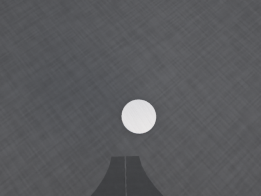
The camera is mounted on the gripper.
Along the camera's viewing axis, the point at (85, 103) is 6 inches out.
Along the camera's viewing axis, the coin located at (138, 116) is 6 inches out.
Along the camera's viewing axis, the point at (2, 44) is 7 inches out.
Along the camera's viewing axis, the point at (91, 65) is 7 inches out.
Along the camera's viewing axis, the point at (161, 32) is 7 inches out.
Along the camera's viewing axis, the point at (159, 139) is 6 inches out.
